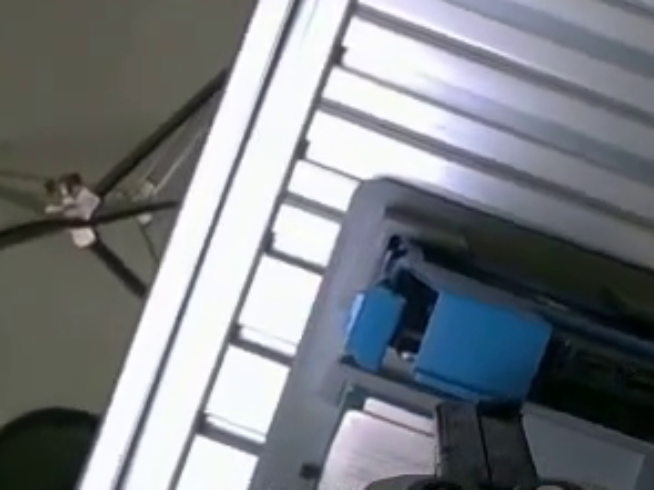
- What's the depth of the point at (524, 222) in this frame? Round it.
- 35 cm
- Compute the depth of the point at (322, 151) in camera coordinates. Round it.
- 35 cm
- Which one is deeper in the image, the disk at (652, 371) or the point at (196, 453)?
- the point at (196, 453)
- How far is the point at (426, 145) to the disk at (652, 371)? Round it.
- 17 cm
